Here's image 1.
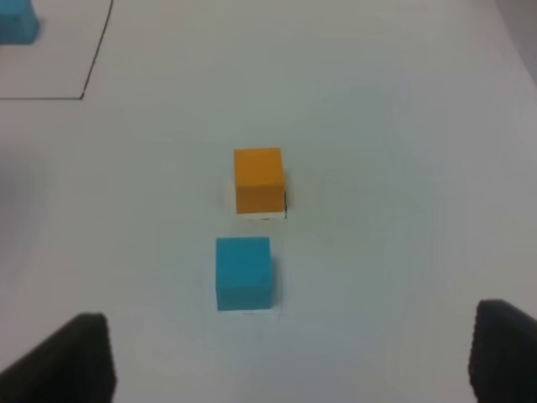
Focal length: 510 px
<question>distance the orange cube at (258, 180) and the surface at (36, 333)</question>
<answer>about 7.7 inches</answer>
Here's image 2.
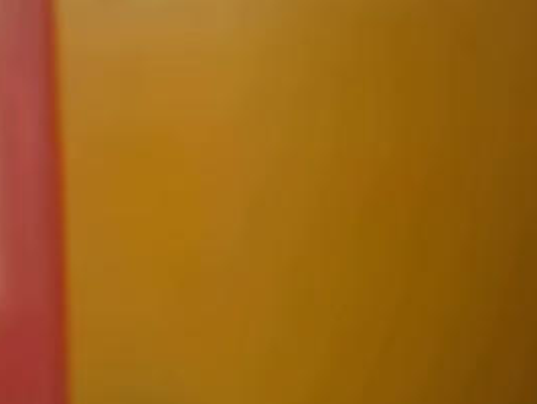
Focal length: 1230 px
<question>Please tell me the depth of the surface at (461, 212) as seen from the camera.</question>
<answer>about 3.2 inches</answer>
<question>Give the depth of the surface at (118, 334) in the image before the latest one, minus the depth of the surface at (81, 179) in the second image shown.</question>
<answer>11.1 inches</answer>
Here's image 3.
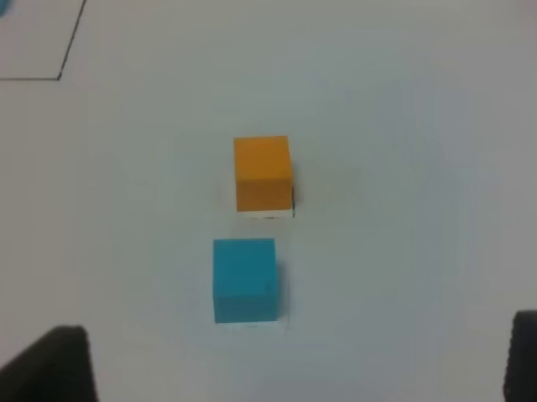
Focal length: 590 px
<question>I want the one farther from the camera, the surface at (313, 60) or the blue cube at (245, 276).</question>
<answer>the surface at (313, 60)</answer>
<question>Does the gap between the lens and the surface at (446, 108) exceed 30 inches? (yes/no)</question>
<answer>no</answer>
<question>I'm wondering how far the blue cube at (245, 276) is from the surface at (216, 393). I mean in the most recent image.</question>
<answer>about 2.8 inches</answer>
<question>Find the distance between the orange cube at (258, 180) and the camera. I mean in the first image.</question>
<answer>about 16.2 inches</answer>
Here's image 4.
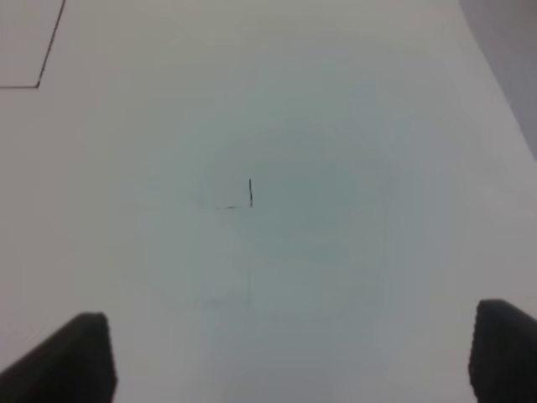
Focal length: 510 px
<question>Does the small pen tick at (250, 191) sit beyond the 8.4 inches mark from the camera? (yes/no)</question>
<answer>yes</answer>
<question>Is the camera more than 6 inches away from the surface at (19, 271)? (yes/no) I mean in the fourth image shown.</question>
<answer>yes</answer>
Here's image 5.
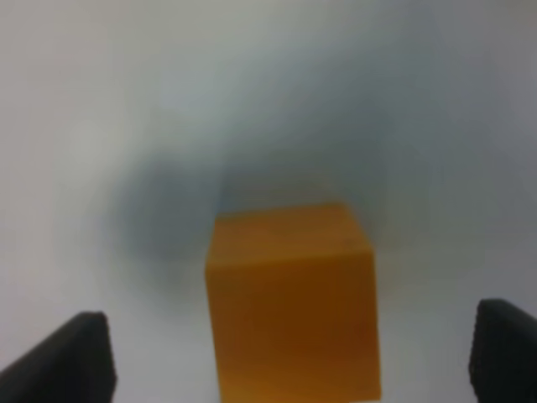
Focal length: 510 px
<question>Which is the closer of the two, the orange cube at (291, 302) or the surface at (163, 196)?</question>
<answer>the orange cube at (291, 302)</answer>
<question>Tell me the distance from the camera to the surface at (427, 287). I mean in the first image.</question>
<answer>about 16.0 inches</answer>
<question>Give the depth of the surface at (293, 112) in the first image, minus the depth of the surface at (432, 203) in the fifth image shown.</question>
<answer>14.5 inches</answer>
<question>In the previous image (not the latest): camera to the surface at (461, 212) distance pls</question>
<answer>about 18.1 inches</answer>
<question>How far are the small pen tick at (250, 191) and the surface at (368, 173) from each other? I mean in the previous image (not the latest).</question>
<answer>about 4.5 inches</answer>
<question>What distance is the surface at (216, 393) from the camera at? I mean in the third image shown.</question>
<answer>about 14.0 inches</answer>
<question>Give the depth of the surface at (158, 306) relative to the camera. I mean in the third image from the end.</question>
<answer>about 15.3 inches</answer>
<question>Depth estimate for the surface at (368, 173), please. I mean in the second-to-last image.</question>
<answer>about 18.8 inches</answer>
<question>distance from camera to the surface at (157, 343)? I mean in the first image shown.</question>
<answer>about 14.3 inches</answer>
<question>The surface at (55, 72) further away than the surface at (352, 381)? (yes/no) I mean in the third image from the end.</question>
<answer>yes</answer>
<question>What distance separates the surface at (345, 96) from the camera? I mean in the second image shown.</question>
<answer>about 3.1 inches</answer>
